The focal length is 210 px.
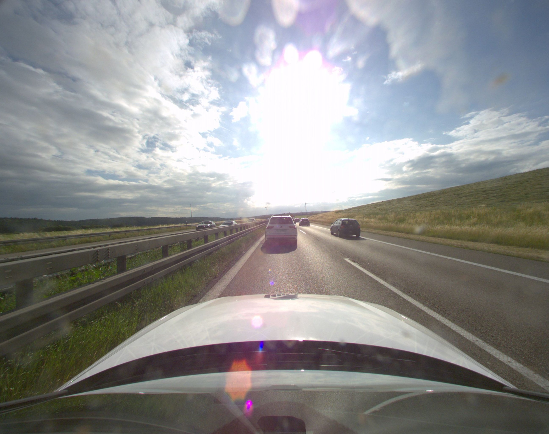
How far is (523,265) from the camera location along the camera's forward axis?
6414mm

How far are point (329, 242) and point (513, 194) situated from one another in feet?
148

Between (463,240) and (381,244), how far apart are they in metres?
6.68

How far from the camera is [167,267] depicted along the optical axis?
165 inches

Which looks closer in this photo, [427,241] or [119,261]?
[119,261]

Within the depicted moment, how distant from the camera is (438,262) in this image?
6.71m

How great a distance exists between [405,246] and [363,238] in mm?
4085

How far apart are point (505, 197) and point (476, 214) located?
17.0m

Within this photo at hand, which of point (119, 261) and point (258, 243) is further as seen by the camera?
point (258, 243)

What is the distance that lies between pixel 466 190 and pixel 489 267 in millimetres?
75716

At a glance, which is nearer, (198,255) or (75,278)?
(75,278)

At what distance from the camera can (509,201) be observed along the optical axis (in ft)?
104

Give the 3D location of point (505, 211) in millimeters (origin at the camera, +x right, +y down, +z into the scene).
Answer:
(26047, -471, 23611)

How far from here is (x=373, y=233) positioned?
64.9ft

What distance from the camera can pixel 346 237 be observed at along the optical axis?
600 inches

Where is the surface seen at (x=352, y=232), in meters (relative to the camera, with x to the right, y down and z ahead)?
(5.46, 1.23, 15.05)

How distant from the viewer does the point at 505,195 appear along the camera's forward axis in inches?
1422

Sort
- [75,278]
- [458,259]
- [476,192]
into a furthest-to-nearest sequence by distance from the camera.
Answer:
1. [476,192]
2. [458,259]
3. [75,278]

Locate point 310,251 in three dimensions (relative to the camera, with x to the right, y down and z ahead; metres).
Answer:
(1.44, 1.56, 9.07)

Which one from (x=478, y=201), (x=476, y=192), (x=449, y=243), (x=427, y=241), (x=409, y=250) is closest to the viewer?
(x=409, y=250)

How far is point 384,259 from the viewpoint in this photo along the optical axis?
7.24 m

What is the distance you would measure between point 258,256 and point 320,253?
2.61m

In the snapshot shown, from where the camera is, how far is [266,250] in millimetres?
9619
